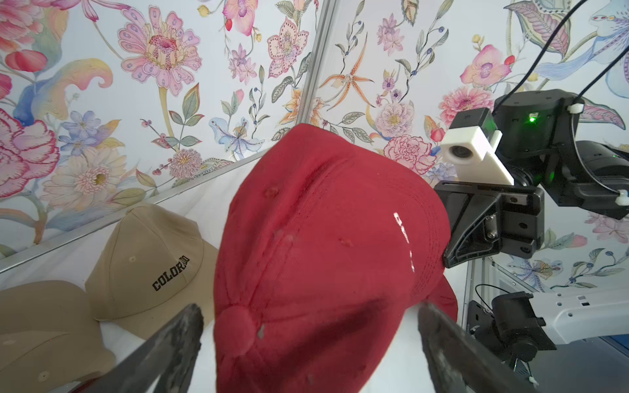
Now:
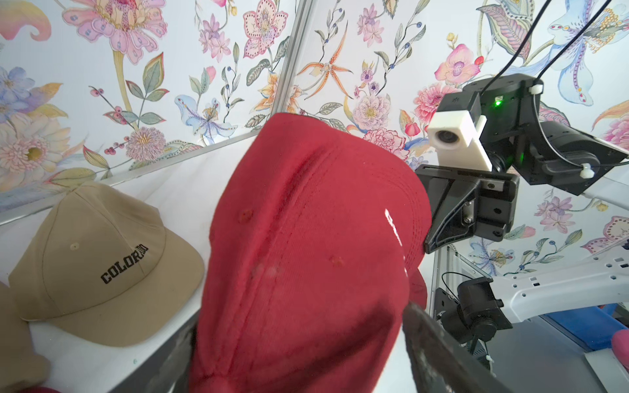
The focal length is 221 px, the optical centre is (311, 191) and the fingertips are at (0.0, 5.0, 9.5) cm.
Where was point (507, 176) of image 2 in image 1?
[530, 189]
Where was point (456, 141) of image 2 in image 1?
[470, 156]
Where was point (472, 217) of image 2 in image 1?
[496, 232]
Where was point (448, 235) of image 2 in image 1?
[470, 251]
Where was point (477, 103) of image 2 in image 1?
[489, 119]
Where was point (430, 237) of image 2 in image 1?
[449, 250]
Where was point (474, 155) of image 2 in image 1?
[492, 169]
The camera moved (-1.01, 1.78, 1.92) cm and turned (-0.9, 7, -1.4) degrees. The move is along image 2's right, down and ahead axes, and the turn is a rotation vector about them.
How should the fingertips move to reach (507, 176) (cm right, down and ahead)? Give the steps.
Same point in image 1: (530, 189)
Lens distortion: small
Corrected for the turn = (530, 189) rotated by (0.9, -7, 1.4) degrees = (482, 190)
Disparity in x = 482 - 507 = -25 px
Pixels from centre = 482 - 311 = 171 px
Depth = (focal length * move right - pixels from centre * move ahead) / disparity = (221 * (-1.01) - 171 * 1.92) / (-25) = (-223.21 - 328.32) / (-25) = -551.53 / (-25) = 22.1 cm
Right of the camera = (x - centre x) * depth / focal length = (507 - 311) * 22.1 / 221 = 19.6 cm
Down from the camera = (y - centre y) * depth / focal length = (176 - 191) * 22.1 / 221 = -1.5 cm
From the fingertips = (right, down, depth) - fingertips = (19.6, -1.5, 22.1) - (0.0, 5.0, 9.5) = (19.6, -6.5, 12.6) cm
Would the fingertips close on that exact spot? no
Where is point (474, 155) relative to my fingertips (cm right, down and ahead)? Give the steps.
Same point in image 1: (492, 169)
Lens distortion: small
Corrected for the turn = (492, 169) rotated by (0.9, -7, 1.4) degrees = (451, 171)
Disparity in x = 451 - 474 = -23 px
Pixels from centre = 451 - 311 = 140 px
Depth = (focal length * move right - pixels from centre * move ahead) / disparity = (221 * (-1.01) - 140 * 1.92) / (-23) = (-223.21 - 268.8) / (-23) = -492.01 / (-23) = 21.4 cm
Right of the camera: about 15.8 cm
Down from the camera: about -3.3 cm
From the fingertips = (right, down, depth) - fingertips = (15.8, -3.3, 21.4) - (0.0, 5.0, 9.5) = (15.8, -8.3, 11.9) cm
Would the fingertips close on that exact spot? no
